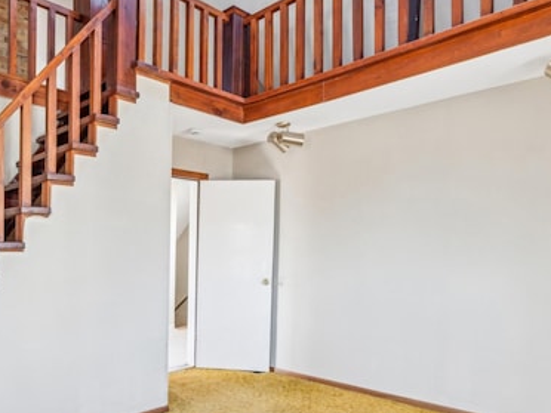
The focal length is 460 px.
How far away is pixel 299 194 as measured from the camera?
14.6 ft

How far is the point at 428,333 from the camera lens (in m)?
3.69

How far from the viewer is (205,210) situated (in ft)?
15.0

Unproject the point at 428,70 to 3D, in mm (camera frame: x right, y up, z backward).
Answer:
(933, 845, -3113)

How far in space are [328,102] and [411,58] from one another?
662mm

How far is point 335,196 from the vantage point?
13.9ft

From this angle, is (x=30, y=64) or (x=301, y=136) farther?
(x=301, y=136)

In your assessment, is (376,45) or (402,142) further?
(402,142)

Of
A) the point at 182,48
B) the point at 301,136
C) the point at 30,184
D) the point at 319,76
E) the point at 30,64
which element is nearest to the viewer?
the point at 30,184

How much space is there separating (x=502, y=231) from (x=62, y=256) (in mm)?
2950

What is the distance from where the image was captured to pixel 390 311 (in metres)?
3.86

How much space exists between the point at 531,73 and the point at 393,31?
128cm

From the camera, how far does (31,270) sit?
8.07ft

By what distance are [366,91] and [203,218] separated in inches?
78.6

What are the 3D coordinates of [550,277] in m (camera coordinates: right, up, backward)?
(1.76, -0.47, -3.29)

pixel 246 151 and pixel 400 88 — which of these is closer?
pixel 400 88

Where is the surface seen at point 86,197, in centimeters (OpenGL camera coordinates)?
(-119, 6, -276)

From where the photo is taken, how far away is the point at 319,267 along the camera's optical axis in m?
4.28

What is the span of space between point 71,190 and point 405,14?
7.79 ft

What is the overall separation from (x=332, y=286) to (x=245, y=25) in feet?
7.90

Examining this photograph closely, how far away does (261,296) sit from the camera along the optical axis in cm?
446

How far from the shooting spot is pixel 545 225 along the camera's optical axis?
332 centimetres

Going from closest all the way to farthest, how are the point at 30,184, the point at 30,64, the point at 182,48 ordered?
the point at 30,184, the point at 30,64, the point at 182,48
